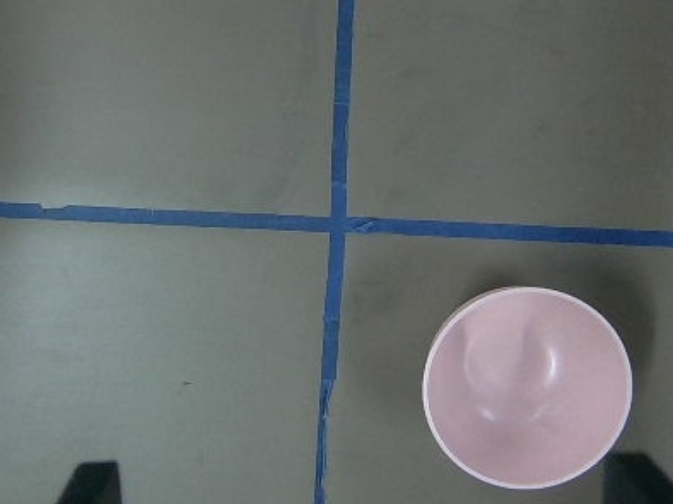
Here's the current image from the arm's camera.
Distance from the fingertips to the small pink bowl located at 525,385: 38 centimetres.
